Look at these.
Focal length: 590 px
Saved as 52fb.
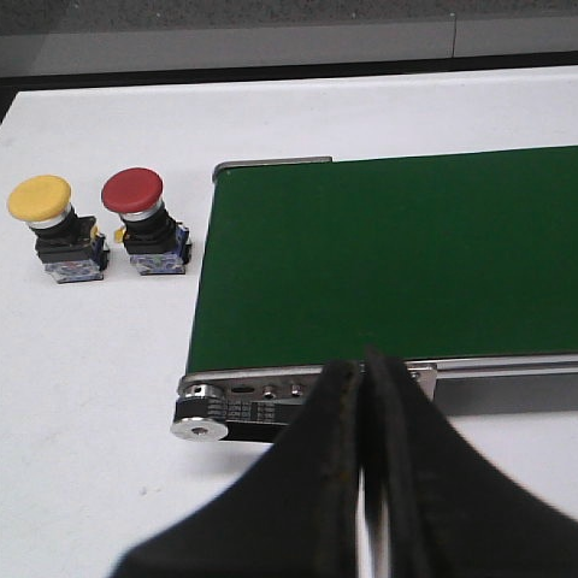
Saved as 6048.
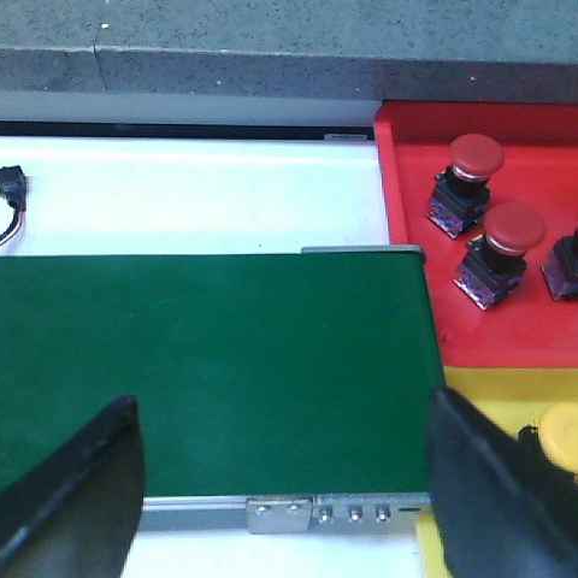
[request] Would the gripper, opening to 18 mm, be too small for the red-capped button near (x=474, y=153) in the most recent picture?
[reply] yep
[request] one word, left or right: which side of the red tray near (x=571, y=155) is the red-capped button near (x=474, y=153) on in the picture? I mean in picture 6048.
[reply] left
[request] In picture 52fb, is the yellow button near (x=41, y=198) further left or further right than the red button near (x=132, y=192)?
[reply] left
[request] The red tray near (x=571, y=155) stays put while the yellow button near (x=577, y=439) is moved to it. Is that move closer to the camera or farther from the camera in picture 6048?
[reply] farther
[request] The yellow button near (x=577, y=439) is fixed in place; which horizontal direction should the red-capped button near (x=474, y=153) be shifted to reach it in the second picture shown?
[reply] right
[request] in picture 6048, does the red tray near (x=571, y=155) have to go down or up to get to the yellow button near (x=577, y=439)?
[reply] down
